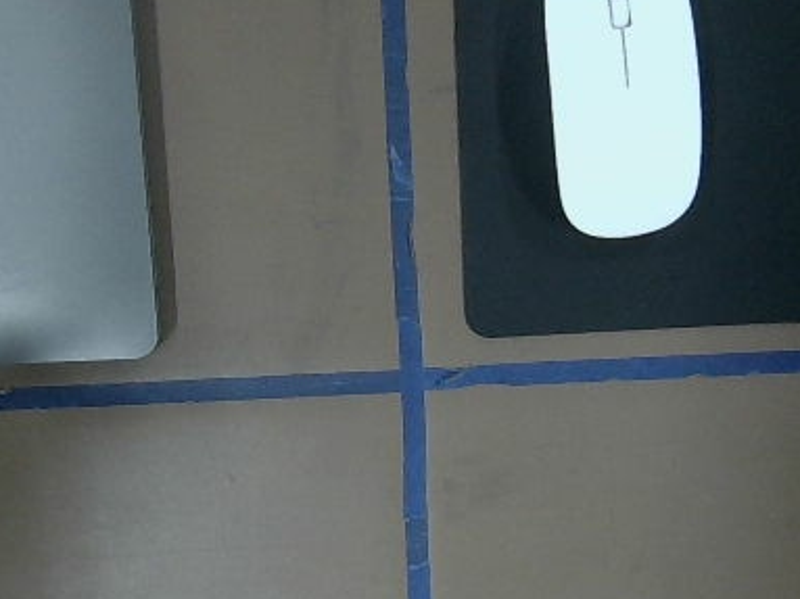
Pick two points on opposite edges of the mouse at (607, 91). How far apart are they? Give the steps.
Physical size ≈ 5.8 cm
Opposite edges: (549, 96), (697, 84)
Size in pixels = √((697 − 549)² + (96 − 84)²) = 148 px
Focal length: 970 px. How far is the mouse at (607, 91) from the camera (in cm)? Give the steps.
Depth = focal length × physical size ÷ size in pixels = 970 × 5.8 ÷ 148 = 38.0 cm
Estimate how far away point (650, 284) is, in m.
0.414
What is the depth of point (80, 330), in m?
0.411
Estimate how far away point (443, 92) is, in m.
0.400
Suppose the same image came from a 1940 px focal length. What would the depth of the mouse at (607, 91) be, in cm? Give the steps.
Depth = focal length × physical size ÷ size in pixels = 1940 × 5.8 ÷ 148 = 76.0 cm
